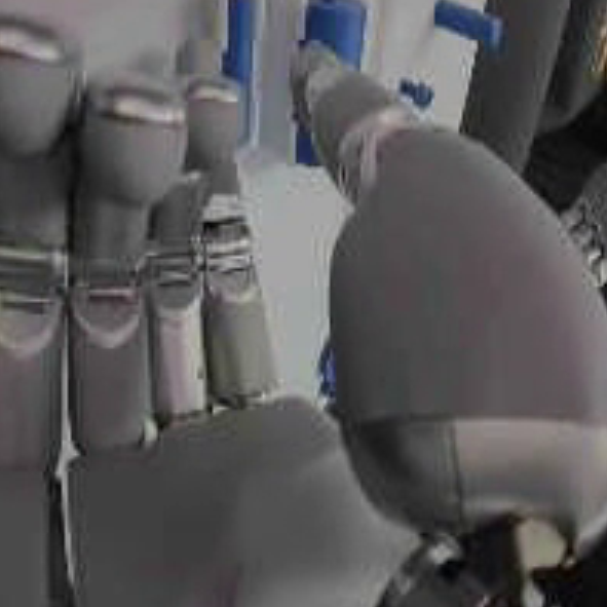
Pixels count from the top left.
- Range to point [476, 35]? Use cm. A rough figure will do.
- 21 cm
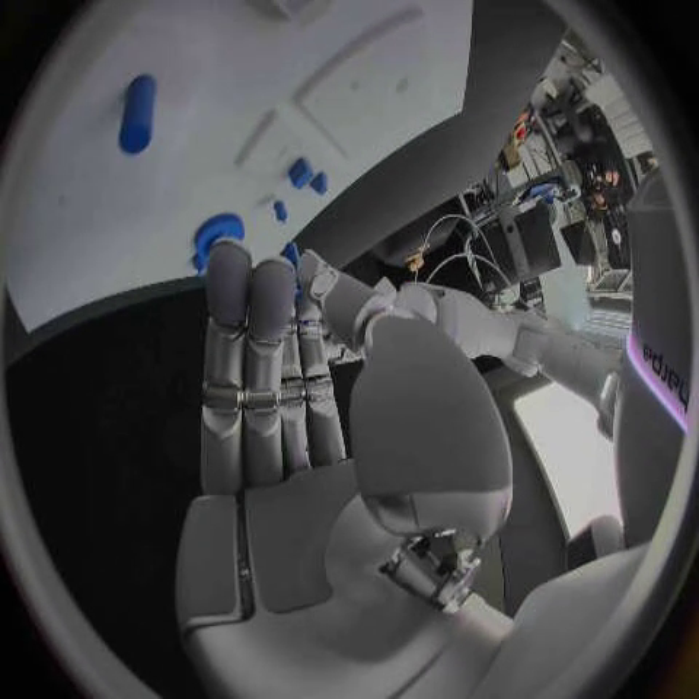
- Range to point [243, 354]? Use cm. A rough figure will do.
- 8 cm
